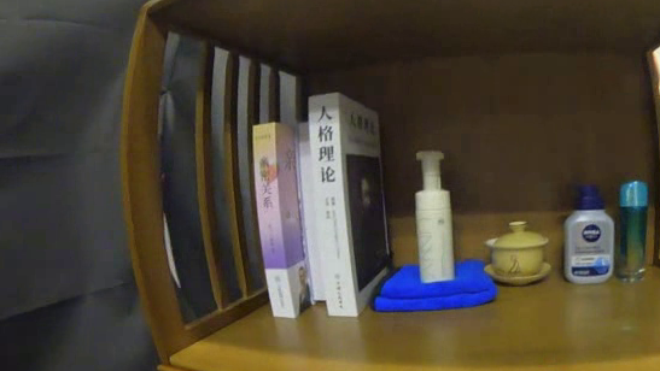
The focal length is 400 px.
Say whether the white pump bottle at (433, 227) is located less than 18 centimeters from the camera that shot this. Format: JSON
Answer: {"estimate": false}
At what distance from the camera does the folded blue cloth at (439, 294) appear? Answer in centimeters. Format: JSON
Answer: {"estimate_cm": 38}
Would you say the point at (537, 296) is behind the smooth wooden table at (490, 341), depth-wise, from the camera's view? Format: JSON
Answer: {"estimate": true}
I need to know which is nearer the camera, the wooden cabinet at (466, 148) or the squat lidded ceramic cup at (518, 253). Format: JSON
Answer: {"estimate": "squat lidded ceramic cup"}
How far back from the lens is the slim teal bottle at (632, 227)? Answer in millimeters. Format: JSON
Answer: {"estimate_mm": 351}
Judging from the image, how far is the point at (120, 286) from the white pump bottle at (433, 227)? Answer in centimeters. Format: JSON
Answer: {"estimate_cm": 72}
